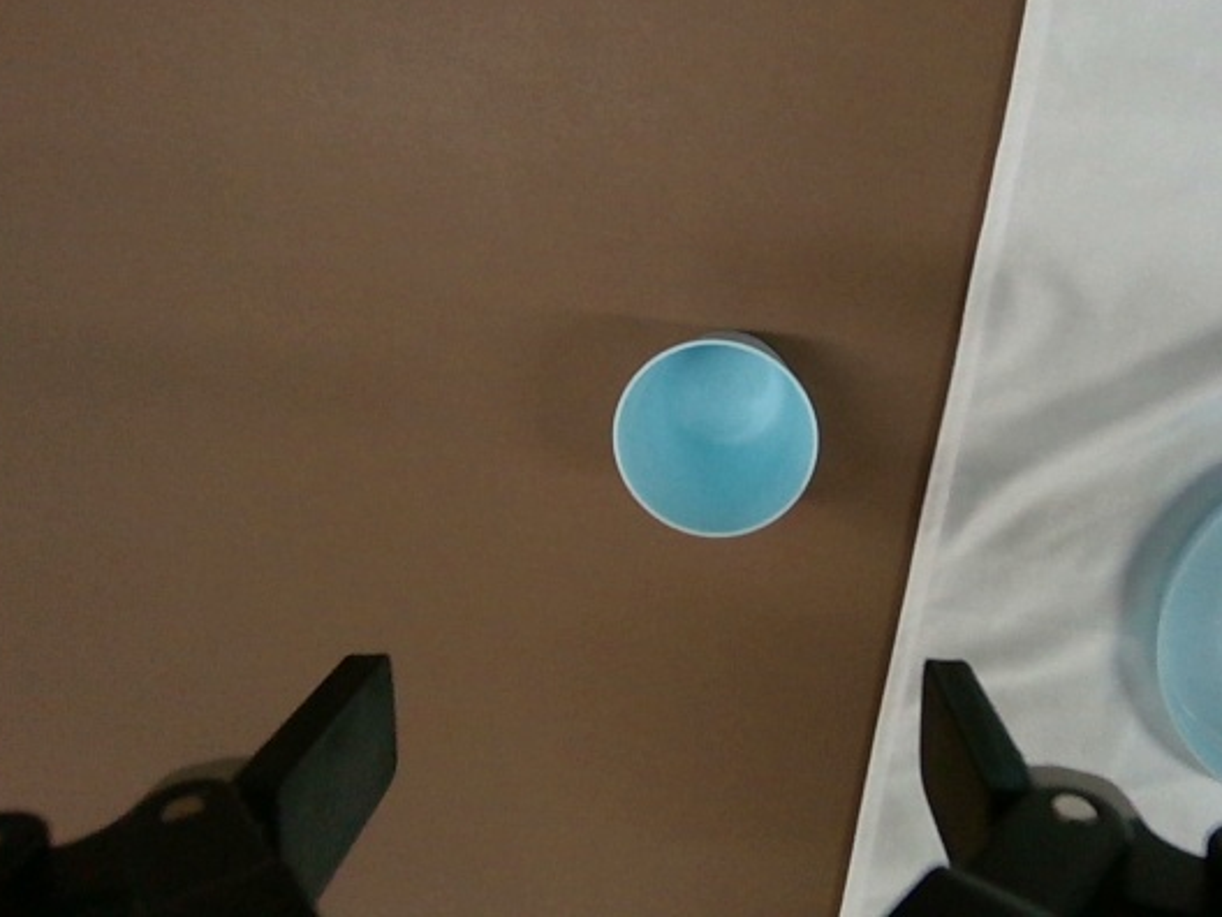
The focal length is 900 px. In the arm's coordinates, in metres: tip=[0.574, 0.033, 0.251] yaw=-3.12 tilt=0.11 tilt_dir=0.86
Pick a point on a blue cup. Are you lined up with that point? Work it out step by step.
Blue cup: at (713, 420)
Going straight down, the gripper lands at: (730, 412)
Offset right in the picture ≈ -0.007 m
Offset up in the picture ≈ -0.003 m
Picture right, in the arm's axes = (cos(yaw), sin(yaw)) = (cos(-3.12), sin(-3.12)) = (-1.000, -0.022)
Picture up, in the arm's axes = (-sin(yaw), cos(yaw)) = (0.022, -1.000)
Move = offset right * picture right + offset up * picture up = -0.007 * (-1.000, -0.022) + (-0.003) * (0.022, -1.000) = (0.007, 0.003) m
Target = tip + move = (0.574, 0.033) + (0.007, 0.003) = (0.581, 0.036) m
Distance to move = sqrt(0.007^2 + 0.003^2) = 0.008 m
Lined up (within 0.02 m)? 0.008 < 0.02, so yes
